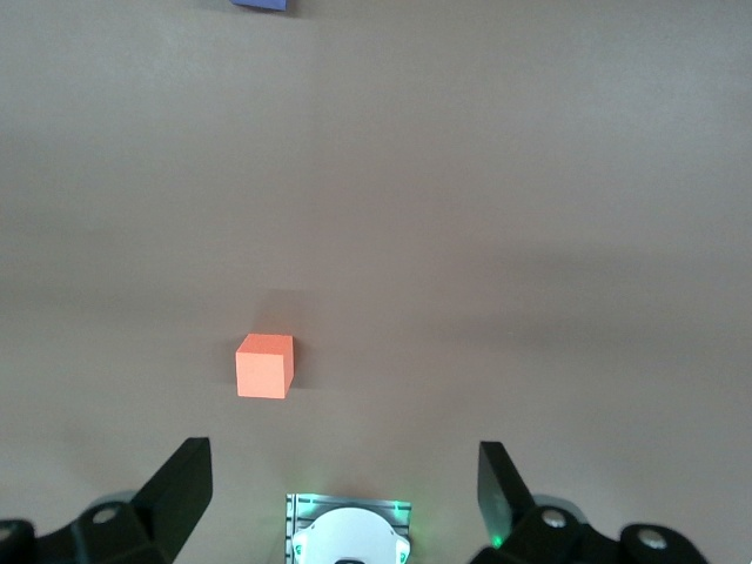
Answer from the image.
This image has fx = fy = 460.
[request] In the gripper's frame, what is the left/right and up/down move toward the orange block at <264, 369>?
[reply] Left by 12.9 cm, then down by 9.5 cm
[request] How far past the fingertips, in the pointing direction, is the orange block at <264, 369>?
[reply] 40.1 cm
